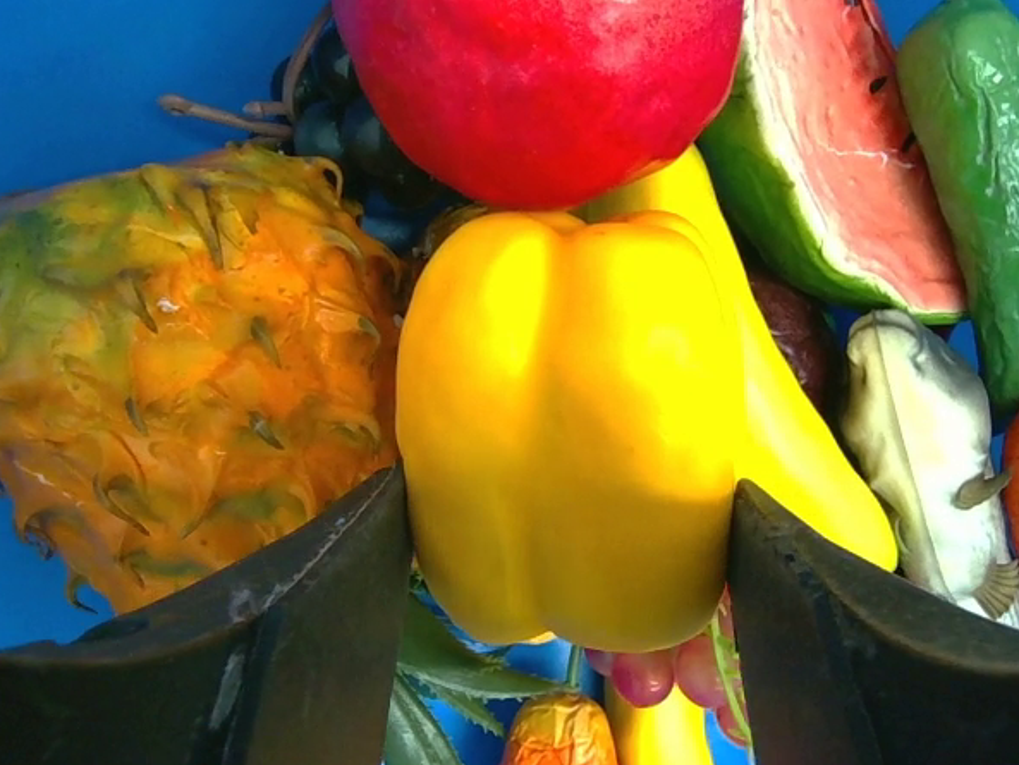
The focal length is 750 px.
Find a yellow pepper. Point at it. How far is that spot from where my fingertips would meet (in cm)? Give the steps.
Where the fingertips would meet: pixel (569, 493), depth ≈ 14.9 cm
Yellow pepper: pixel (569, 375), depth ≈ 11.9 cm
Ahead = object depth − fingertip depth = 11.9 − 14.9 = -3.0 cm
Right of the fingertips ≈ 0.0 cm
Down from the fingertips ≈ -2.2 cm
Straight-line distance = √(ahead² + right² + down²) = √((-3.0)² + 0.0² + (-2.2)²) = 3.7 cm
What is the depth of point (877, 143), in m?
0.20
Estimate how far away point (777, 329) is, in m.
0.21
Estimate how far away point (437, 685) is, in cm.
21.4
